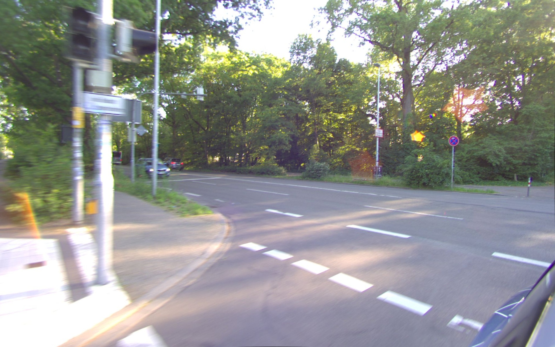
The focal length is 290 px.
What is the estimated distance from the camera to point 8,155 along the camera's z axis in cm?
905

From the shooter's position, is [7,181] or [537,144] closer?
[7,181]

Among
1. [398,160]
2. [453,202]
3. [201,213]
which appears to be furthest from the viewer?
[398,160]

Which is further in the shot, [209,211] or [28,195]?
[209,211]

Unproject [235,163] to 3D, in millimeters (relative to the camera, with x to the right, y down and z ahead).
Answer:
(-4375, -765, 32745)

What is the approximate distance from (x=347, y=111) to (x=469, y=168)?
28.5m

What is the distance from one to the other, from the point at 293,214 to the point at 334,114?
3337 cm

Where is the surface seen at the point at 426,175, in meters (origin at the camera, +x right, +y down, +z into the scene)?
(9.70, 0.32, 18.27)

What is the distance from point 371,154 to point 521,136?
13.3 m

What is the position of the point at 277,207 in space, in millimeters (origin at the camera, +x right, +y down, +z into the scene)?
(105, 1183, 9383)

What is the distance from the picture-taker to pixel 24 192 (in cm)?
613

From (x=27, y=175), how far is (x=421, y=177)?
19.4 metres

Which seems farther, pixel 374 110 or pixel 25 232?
pixel 374 110

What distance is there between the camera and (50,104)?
1867 cm

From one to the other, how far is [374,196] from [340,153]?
23359 mm

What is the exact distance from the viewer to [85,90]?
3.29 m

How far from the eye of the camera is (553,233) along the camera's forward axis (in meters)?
6.13

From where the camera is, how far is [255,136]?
1148 inches

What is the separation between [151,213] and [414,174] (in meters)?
16.9

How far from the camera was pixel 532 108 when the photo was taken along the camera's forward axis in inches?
862

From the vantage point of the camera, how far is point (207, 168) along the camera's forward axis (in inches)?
1505

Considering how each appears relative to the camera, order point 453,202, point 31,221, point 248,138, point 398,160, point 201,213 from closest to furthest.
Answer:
point 31,221
point 201,213
point 453,202
point 398,160
point 248,138

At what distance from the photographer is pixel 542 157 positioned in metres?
22.0
